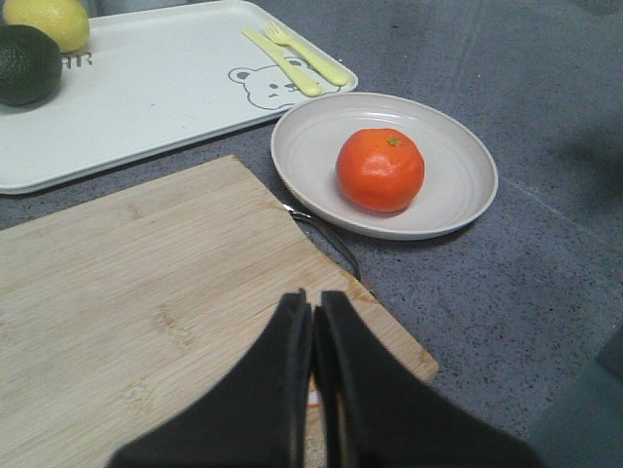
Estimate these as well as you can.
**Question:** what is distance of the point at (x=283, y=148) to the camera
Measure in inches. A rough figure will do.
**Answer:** The estimated depth of the point at (x=283, y=148) from the camera is 17 in.

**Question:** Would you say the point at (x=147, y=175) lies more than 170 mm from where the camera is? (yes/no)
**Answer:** Yes.

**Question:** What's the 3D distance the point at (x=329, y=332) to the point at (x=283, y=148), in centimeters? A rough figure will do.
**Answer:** The point at (x=329, y=332) and the point at (x=283, y=148) sit about 34 cm from each other.

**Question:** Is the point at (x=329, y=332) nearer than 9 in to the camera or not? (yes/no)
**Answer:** Yes.

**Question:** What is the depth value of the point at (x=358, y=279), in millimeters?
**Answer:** The range from the camera to the point at (x=358, y=279) is 339 mm.

